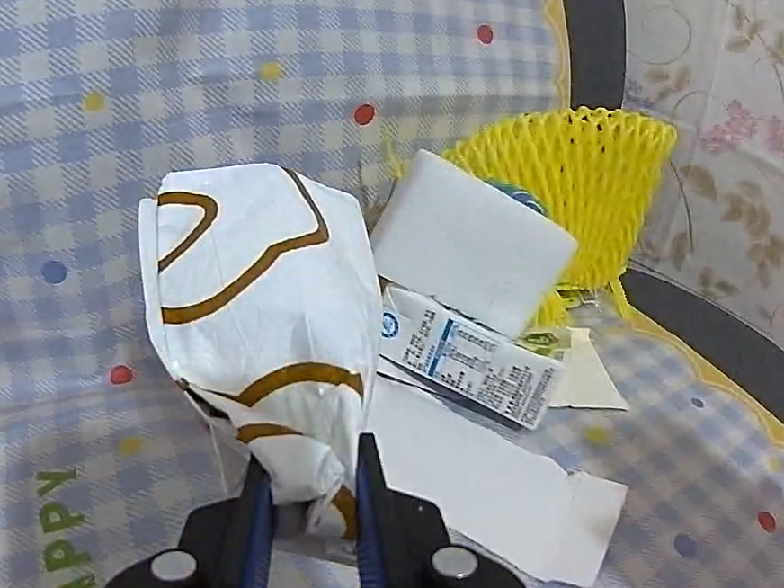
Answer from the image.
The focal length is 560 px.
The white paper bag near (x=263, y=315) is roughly 5.3 centimeters across.
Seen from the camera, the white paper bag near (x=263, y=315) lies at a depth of 12.9 centimeters.
